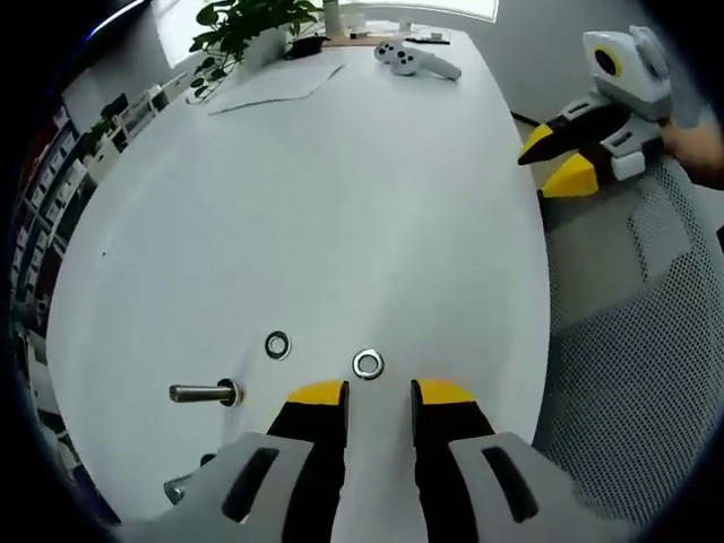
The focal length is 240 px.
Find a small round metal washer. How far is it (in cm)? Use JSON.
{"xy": [368, 353], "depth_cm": 14.6}
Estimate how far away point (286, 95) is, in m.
0.305
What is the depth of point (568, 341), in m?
0.142
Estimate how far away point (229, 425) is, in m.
0.124
